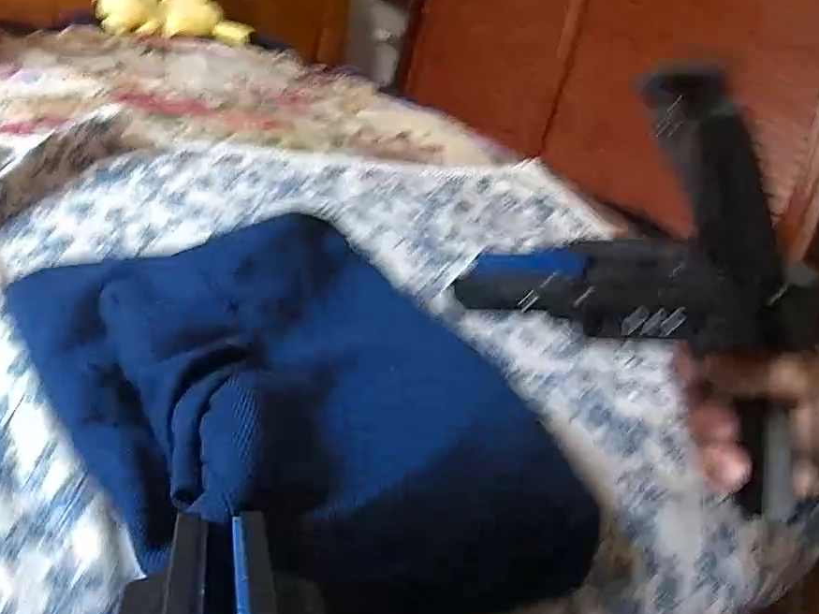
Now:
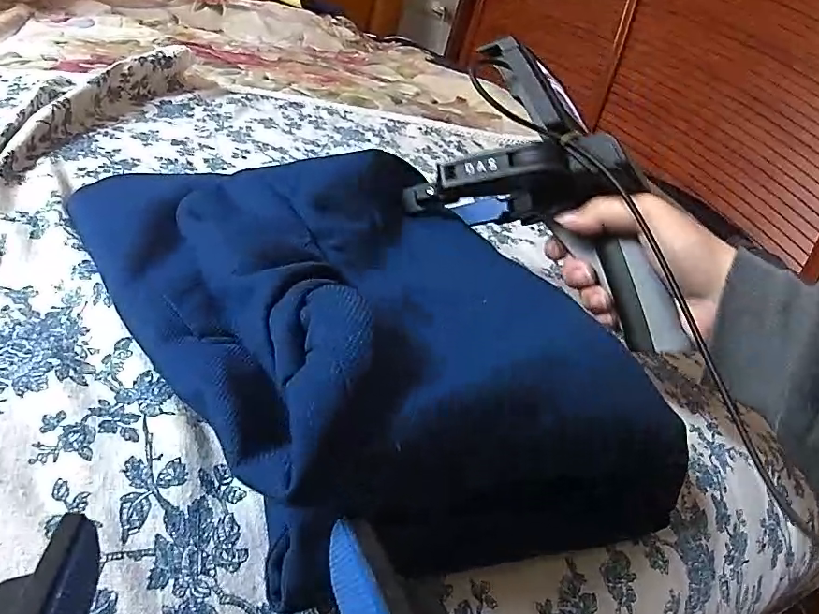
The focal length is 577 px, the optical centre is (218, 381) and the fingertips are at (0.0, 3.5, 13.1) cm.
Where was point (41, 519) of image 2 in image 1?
out of view
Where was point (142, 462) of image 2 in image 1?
[63, 570]
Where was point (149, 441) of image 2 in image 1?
[69, 548]
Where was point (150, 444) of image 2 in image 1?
[70, 551]
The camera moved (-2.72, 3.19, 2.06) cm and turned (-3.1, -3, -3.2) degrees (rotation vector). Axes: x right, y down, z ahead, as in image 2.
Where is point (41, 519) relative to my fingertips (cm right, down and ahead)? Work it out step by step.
In image 1: out of view, so can't triangulate
Estimated depth ~ 17.0 cm
Right of the camera ~ -5.5 cm
Down from the camera ~ 4.3 cm
From the fingertips = (right, down, depth) - fingertips = (-5.5, 4.3, 17.0) - (0.0, 3.5, 13.1) = (-5.5, 0.8, 3.9) cm
Is that point where the fingertips would close? no
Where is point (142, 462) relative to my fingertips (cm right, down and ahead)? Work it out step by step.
In image 1: (63, 570)
Lens distortion: too large to triangulate
Estimated depth ~ 19.8 cm
Right of the camera = (x - centre x) * depth / focal length = (142 - 218) * 19.8 / 577 = -2.6 cm
Down from the camera = (y - centre y) * depth / focal length = (462 - 381) * 19.8 / 577 = 2.8 cm
From the fingertips = (right, down, depth) - fingertips = (-2.6, 2.8, 19.8) - (0.0, 3.5, 13.1) = (-2.6, -0.7, 6.7) cm
Is that point where the fingertips would close? no
